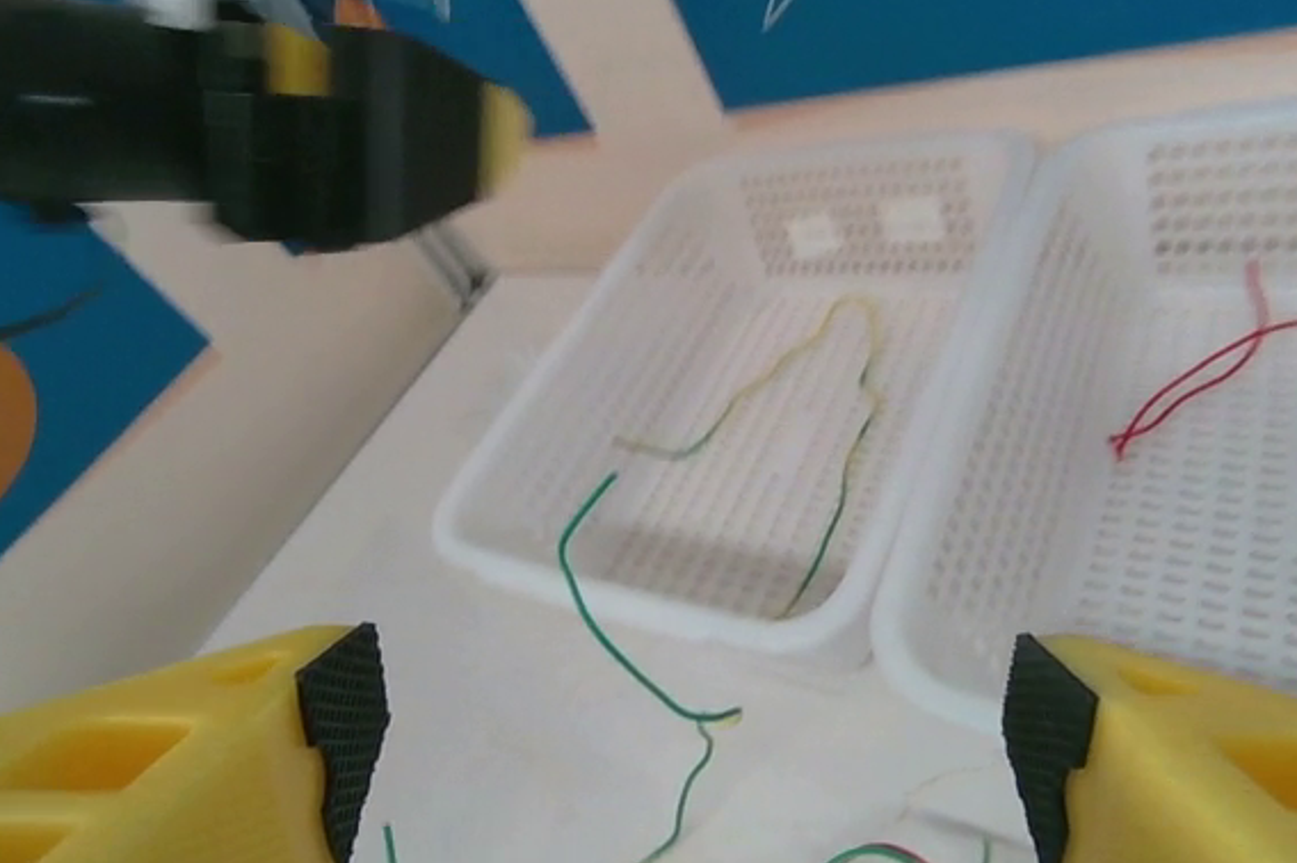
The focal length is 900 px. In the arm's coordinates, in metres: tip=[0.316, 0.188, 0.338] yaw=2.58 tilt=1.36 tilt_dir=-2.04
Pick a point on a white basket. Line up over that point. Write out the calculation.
White basket: at (699, 546)
Spot straight below the gripper: below the image
Offset right in the image ≈ -0.137 m
Offset up in the image ≈ 0.286 m
Image right, in the arm's axes = (cos(yaw), sin(yaw)) = (cos(2.58), sin(2.58)) = (-0.846, 0.533)
Image up, in the arm's axes = (-sin(yaw), cos(yaw)) = (-0.533, -0.846)
Move = offset right * image right + offset up * image up = -0.137 * (-0.846, 0.533) + 0.286 * (-0.533, -0.846) = (-0.037, -0.315) m
Target = tip + move = (0.316, 0.188) + (-0.037, -0.315) = (0.279, -0.127) m
Distance to move = sqrt((-0.037)^2 + (-0.315)^2) = 0.317 m
Lined up before moving (within 0.02 m)? 0.317 >= 0.02, so no
